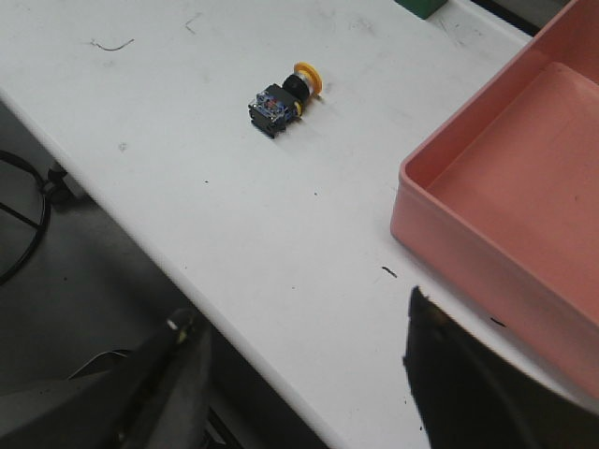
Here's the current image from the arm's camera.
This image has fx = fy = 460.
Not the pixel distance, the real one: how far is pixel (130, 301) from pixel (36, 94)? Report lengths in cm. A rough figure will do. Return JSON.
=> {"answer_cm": 70}
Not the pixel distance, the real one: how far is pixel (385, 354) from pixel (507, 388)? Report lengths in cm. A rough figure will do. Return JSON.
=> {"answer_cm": 32}
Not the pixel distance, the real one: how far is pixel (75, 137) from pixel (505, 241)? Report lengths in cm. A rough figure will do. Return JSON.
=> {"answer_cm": 42}
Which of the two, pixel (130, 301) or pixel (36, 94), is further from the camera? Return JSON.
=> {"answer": "pixel (130, 301)"}
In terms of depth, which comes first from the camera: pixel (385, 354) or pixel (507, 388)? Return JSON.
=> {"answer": "pixel (507, 388)"}
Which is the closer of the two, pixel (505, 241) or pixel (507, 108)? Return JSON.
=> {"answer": "pixel (505, 241)"}
